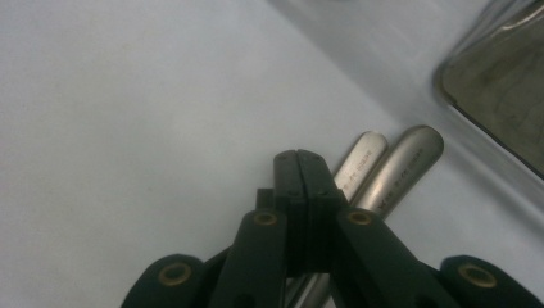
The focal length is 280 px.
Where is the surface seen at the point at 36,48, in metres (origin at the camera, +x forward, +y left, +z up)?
(0.112, 0.095, 0.043)

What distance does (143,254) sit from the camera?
0.11m

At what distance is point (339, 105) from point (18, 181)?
130mm

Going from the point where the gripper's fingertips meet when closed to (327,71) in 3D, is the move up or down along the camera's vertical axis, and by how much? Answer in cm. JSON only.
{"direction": "up", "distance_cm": 4.2}

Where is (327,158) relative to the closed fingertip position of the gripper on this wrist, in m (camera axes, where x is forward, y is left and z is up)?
(0.001, -0.014, 0.005)

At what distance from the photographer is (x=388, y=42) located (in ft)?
0.40

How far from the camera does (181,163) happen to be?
0.362 feet

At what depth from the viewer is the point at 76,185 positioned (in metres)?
0.11

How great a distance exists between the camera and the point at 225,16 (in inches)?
4.65

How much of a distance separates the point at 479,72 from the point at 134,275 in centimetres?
16.2

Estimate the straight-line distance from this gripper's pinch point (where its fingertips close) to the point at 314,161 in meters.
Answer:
0.02

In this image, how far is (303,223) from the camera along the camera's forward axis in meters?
0.07

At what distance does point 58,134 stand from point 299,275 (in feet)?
0.35

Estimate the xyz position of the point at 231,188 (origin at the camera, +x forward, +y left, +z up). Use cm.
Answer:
(11.0, 1.6, -1.3)

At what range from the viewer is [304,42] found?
4.66 inches

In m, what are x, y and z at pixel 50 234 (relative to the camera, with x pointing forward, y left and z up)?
(0.105, 0.084, -0.030)

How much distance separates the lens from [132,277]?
10.5 cm

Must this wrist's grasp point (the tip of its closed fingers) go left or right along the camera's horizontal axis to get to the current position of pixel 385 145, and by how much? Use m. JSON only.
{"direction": "right", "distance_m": 0.038}

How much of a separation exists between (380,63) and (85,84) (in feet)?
0.40

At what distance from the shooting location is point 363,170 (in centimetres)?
11.3

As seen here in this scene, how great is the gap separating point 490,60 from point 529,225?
0.231 feet

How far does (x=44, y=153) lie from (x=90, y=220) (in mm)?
32
